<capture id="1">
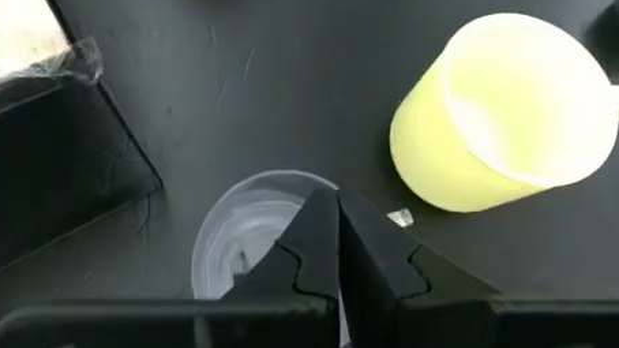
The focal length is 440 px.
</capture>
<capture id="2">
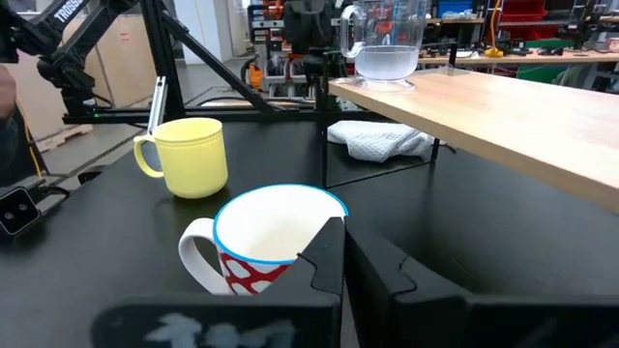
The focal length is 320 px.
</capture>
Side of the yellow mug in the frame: left.
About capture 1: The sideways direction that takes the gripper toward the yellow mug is right.
